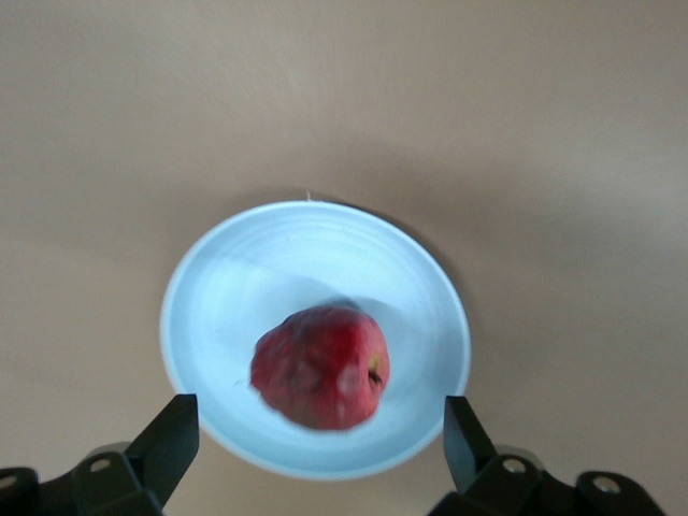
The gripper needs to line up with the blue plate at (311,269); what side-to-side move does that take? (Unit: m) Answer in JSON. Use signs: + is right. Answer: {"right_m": -0.014}
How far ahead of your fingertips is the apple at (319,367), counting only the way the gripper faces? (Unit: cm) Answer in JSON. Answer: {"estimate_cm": 5.3}
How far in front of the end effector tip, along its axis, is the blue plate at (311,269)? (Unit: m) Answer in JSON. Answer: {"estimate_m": 0.116}
